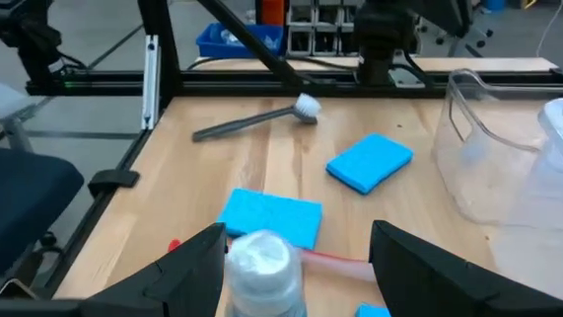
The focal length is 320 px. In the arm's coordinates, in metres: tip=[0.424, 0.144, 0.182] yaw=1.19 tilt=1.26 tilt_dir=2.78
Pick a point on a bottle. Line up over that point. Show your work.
Bottle: at (266, 310)
Where the gripper would land: (295, 268)
Offset right in the image ~ -0.012 m
Offset up in the image ~ -0.010 m
Image right, in the arm's axes = (cos(yaw), sin(yaw)) = (cos(1.19), sin(1.19)) = (0.372, 0.928)
Image up, in the arm's axes = (-sin(yaw), cos(yaw)) = (-0.928, 0.372)
Move = offset right * image right + offset up * image up = -0.012 * (0.372, 0.928) + (-0.010) * (-0.928, 0.372) = (0.005, -0.015) m
Target = tip + move = (0.424, 0.144) + (0.005, -0.015) = (0.429, 0.129) m
Length of the move = sqrt(0.005**2 + (-0.015)**2) = 0.016 m
Lined up already (within 0.02 m)? 0.016 < 0.02, so yes
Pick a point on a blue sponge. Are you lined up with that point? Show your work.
Blue sponge: at (255, 211)
Where the gripper would land: (295, 268)
Offset right in the image ~ -0.031 m
Offset up in the image ~ 0.174 m
Image right, in the arm's axes = (cos(yaw), sin(yaw)) = (cos(1.19), sin(1.19)) = (0.372, 0.928)
Image up, in the arm's axes = (-sin(yaw), cos(yaw)) = (-0.928, 0.372)
Move = offset right * image right + offset up * image up = -0.031 * (0.372, 0.928) + 0.174 * (-0.928, 0.372) = (-0.173, 0.036) m
Target = tip + move = (0.424, 0.144) + (-0.173, 0.036) = (0.251, 0.180) m
Length of the move = sqrt((-0.173)**2 + 0.036**2) = 0.177 m
Lined up (within 0.02 m)? 0.177 >= 0.02, so no
